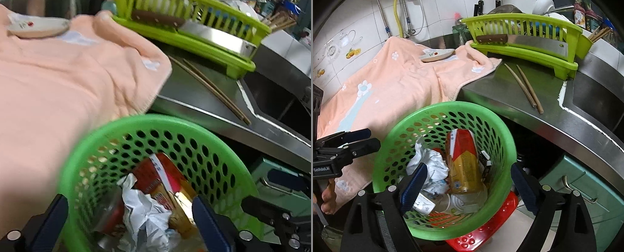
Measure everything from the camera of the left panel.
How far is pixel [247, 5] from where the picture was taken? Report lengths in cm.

39cm

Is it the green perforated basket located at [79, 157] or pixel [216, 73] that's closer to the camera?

the green perforated basket located at [79, 157]

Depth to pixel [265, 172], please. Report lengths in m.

0.36m

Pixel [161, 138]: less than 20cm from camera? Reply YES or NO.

NO

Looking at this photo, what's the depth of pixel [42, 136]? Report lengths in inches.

7in

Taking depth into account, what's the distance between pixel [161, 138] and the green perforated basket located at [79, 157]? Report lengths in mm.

147mm

